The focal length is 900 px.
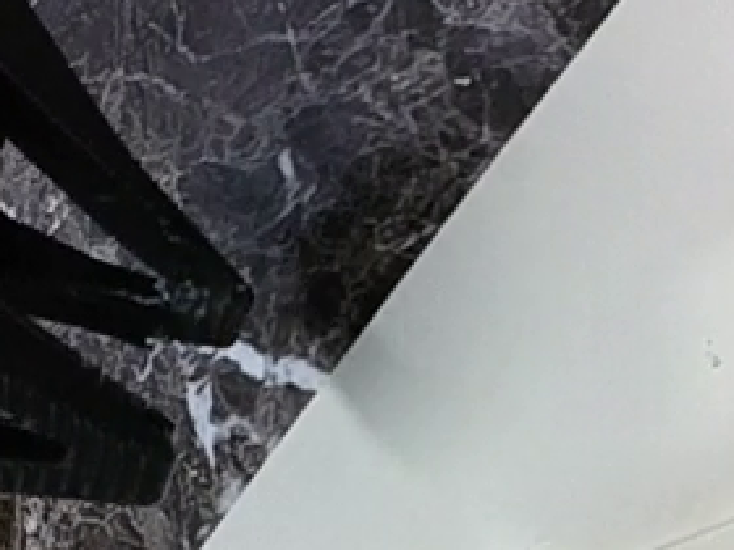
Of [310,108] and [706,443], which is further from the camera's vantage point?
[310,108]

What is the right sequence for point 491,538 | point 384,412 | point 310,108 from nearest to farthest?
point 491,538, point 384,412, point 310,108

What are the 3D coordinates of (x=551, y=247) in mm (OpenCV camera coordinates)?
(28, -4, 134)

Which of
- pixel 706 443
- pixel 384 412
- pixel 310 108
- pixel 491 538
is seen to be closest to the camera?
pixel 706 443

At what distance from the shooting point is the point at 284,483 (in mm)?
167

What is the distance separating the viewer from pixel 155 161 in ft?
0.732

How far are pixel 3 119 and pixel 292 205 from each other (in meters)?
0.062

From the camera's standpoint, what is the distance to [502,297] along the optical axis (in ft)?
0.457

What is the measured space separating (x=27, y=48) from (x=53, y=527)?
14.4 centimetres

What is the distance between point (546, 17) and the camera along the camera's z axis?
14.4 centimetres

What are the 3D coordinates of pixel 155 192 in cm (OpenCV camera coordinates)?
(-3.4, -1.4, 14.2)

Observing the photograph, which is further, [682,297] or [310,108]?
[310,108]

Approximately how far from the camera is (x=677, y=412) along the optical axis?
0.374ft

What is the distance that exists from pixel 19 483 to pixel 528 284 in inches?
3.27

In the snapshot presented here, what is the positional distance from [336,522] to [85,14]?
0.647 feet

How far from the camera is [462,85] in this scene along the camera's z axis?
15.4cm

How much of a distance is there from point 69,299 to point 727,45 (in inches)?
4.67

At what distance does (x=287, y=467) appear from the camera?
6.59 inches

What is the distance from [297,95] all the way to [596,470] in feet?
0.340

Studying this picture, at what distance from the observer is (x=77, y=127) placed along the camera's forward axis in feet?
0.453

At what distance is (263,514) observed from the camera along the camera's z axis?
169mm

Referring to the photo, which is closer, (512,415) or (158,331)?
(512,415)

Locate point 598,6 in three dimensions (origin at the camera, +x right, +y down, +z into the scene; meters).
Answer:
(0.036, -0.044, 0.137)
